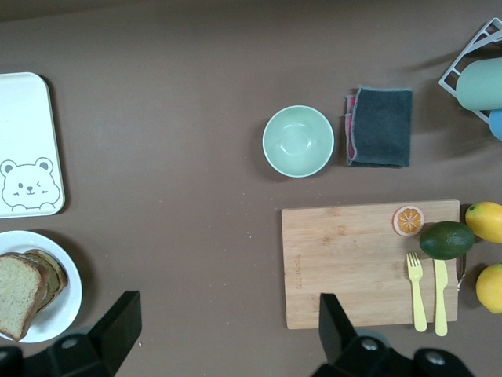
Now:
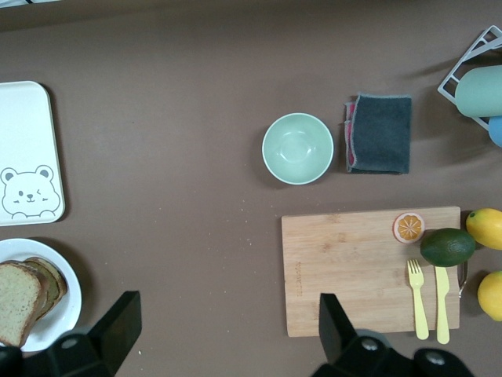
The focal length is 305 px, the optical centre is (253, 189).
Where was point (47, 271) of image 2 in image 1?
[47, 263]
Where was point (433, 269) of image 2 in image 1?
[432, 262]
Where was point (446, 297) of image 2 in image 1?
[445, 290]
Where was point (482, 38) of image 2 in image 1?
[484, 30]
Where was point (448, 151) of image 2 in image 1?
[448, 144]
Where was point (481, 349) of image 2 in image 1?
[479, 341]
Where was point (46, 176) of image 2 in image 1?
[46, 168]
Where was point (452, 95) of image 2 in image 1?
[453, 88]
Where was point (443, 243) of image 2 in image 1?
[442, 236]
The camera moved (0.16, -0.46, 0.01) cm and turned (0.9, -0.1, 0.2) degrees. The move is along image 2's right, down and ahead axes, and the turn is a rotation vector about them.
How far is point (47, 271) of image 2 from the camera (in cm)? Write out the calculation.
Match in image 1: (47, 263)
Lens distortion: small
Corrected for the turn = (47, 263) rotated by (-0.9, 0.1, -0.2) degrees = (47, 269)
Shift in y = 269 - 271 = -2 px, too small to triangulate
Depth ~ 57.3 cm
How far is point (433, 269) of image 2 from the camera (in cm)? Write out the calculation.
Match in image 1: (432, 262)
Lens distortion: small
Corrected for the turn = (432, 262) rotated by (-0.9, 0.1, -0.2) degrees = (434, 267)
Shift in y = 267 - 269 = -2 px, too small to triangulate
Depth ~ 56.6 cm
